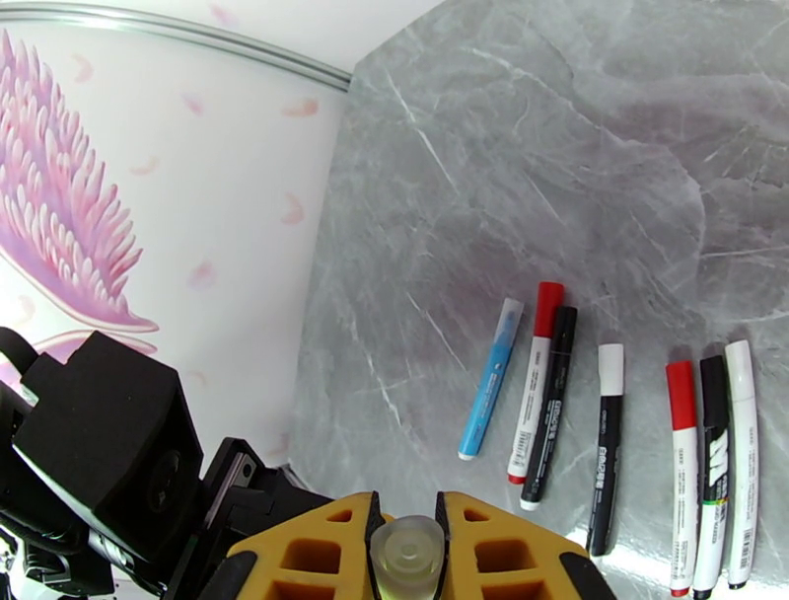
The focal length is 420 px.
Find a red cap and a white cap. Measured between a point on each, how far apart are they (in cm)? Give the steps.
Red cap: at (547, 308), depth ~ 27.4 cm
White cap: at (609, 368), depth ~ 22.8 cm
Difference in the image plane ~ 4.5 cm
Depth difference = 27.4 - 22.8 = 4.6 cm
Distance = sqrt(difference in the image plane**2 + depth difference**2) = sqrt(4.5**2 + 4.6**2) = 6.4 cm
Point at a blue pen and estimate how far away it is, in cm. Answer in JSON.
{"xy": [490, 381], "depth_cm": 31.0}
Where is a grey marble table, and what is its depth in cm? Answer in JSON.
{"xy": [513, 148], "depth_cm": 33.4}
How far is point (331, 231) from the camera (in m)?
0.605
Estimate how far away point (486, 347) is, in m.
0.333
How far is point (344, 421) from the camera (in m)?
0.500
